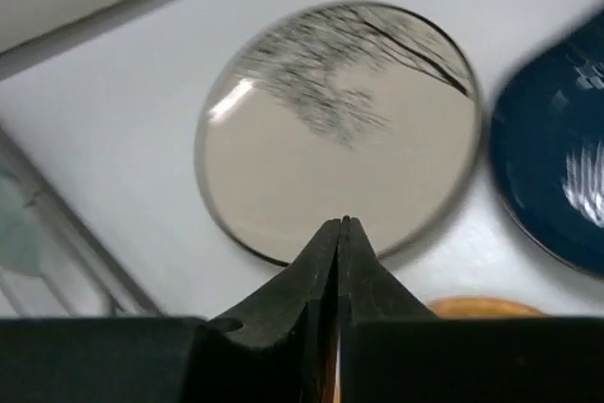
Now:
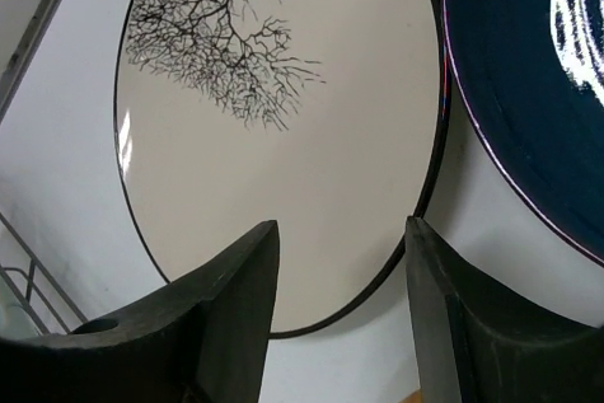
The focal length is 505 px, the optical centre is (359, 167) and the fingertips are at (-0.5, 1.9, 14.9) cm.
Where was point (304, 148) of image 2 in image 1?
[362, 164]
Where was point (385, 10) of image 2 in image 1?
[442, 108]
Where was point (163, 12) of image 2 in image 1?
[277, 52]
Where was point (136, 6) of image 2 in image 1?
[257, 41]
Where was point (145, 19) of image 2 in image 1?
[261, 51]
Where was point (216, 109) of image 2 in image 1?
[298, 124]
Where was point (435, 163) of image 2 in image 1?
[459, 188]
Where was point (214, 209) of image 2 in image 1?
[275, 181]
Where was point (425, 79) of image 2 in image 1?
[458, 149]
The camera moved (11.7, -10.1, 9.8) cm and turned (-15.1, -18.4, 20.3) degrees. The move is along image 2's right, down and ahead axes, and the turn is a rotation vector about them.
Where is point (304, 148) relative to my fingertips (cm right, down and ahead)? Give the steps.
Match in image 1: (362, 164)
Lens distortion: small
Corrected for the turn = (362, 164) rotated by (15.1, 18.4, -20.3) degrees = (504, -6)
Shift in x = 504 - 304 = 200 px
Pixels from centre = 504 - 359 = 145 px
Depth = (focal length * move right - pixels from centre * move ahead) / shift = (505 * 11.7 - 145 * 9.8) / 200 = (5908.5 - 1421) / 200 = 4487.5 / 200 = 22.4 cm
Right of the camera = (x - centre x) * depth / focal length = (304 - 359) * 22.4 / 505 = -2.4 cm
Down from the camera = (y - centre y) * depth / focal length = (148 - 167) * 22.4 / 505 = -0.8 cm
From the fingertips = (right, down, depth) - fingertips = (-2.4, -0.8, 22.4) - (-0.5, 1.9, 14.9) = (-1.9, -2.7, 7.5) cm
Is that point where the fingertips would close? no
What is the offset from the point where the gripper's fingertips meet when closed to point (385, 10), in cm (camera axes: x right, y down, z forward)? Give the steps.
Match in image 1: (442, 108)
Lens distortion: small
Corrected for the turn = (442, 108) rotated by (15.1, 18.4, -20.3) degrees = (578, -111)
Shift in x = 578 - 385 = 193 px
Pixels from centre = 578 - 359 = 219 px
Depth = (focal length * move right - pixels from centre * move ahead) / shift = (505 * 11.7 - 219 * 9.8) / 193 = (5908.5 - 2146.2) / 193 = 3762.3 / 193 = 19.5 cm
Right of the camera = (x - centre x) * depth / focal length = (385 - 359) * 19.5 / 505 = 1.0 cm
Down from the camera = (y - centre y) * depth / focal length = (10 - 167) * 19.5 / 505 = -6.1 cm
From the fingertips = (right, down, depth) - fingertips = (1.0, -6.1, 19.5) - (-0.5, 1.9, 14.9) = (1.5, -8.0, 4.6) cm
Is that point where the fingertips would close? no
